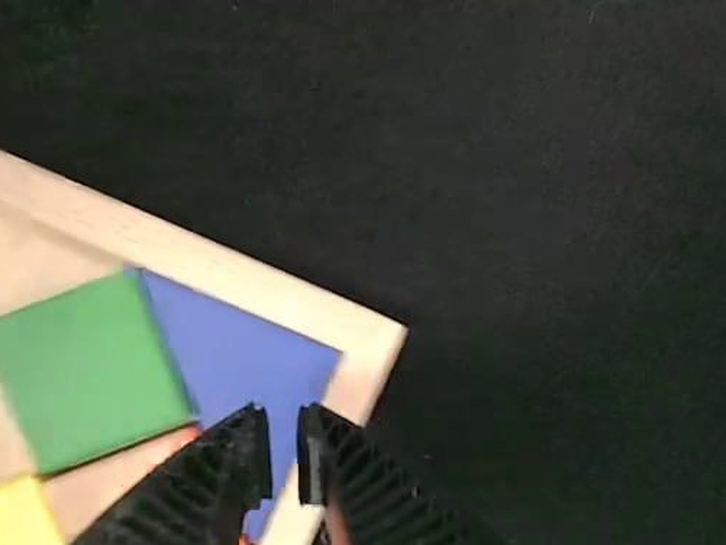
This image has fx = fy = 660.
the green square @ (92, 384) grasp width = 3.5 centimetres
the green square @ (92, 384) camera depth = 14.3 centimetres
